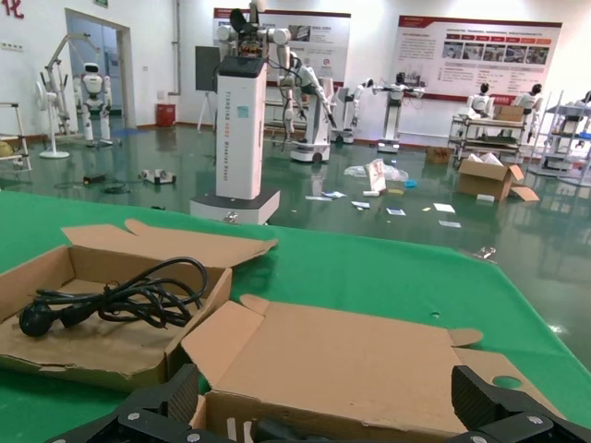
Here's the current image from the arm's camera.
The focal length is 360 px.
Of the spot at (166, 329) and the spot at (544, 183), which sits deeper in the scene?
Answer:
spot at (544, 183)
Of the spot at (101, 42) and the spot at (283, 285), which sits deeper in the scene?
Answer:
spot at (101, 42)
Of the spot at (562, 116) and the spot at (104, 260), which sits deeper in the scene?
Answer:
spot at (562, 116)
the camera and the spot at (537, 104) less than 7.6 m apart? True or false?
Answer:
true
